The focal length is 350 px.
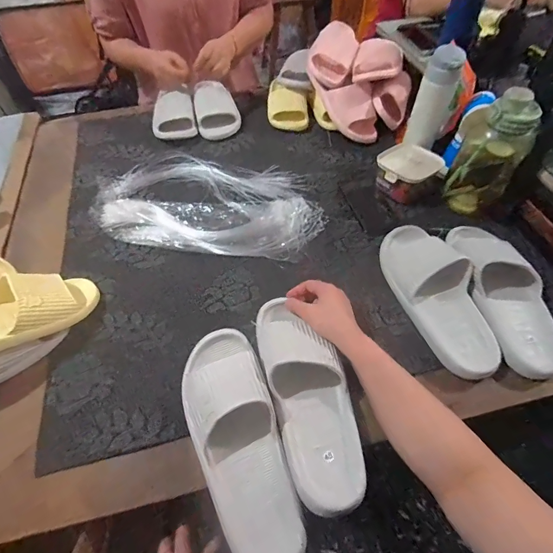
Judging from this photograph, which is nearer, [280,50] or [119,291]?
[119,291]

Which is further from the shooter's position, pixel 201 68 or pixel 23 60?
pixel 23 60

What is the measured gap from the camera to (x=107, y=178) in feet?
2.480

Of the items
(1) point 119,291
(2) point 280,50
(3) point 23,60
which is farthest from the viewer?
(2) point 280,50

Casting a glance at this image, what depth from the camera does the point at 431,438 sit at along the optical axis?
413 millimetres

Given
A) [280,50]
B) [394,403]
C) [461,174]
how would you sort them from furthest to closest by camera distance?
[280,50] → [461,174] → [394,403]

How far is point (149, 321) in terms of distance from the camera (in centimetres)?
56.6

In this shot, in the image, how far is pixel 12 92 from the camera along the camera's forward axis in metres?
2.111

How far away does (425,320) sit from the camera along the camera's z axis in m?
0.548

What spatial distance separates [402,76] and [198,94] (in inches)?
19.84

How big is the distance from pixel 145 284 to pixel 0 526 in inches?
14.45

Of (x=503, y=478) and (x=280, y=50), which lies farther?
(x=280, y=50)

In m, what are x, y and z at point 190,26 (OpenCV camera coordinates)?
(-0.232, -0.668, 0.937)

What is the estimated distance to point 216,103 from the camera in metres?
0.892

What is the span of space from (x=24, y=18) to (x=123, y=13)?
4.941 ft

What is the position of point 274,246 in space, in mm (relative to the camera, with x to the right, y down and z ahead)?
(-5, -55, 656)

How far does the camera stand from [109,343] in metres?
0.541

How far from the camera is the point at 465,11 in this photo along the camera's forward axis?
0.838 m

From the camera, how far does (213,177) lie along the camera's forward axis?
77.2 cm

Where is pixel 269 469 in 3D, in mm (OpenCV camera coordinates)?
(-9, 234, 418)

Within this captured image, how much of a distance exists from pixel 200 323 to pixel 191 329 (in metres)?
0.019

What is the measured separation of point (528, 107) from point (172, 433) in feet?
2.413

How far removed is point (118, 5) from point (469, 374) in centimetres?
114.2
